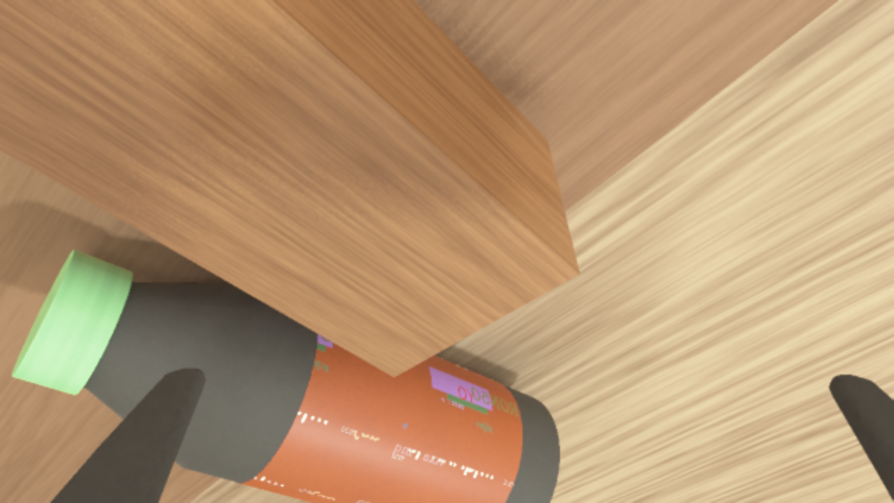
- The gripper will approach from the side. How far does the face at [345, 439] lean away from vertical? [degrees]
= 48
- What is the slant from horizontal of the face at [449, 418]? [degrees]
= 73
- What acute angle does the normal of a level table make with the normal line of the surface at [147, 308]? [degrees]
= 89
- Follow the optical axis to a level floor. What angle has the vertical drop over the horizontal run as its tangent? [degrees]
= 44
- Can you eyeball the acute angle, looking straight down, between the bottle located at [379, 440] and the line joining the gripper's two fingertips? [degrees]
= 38
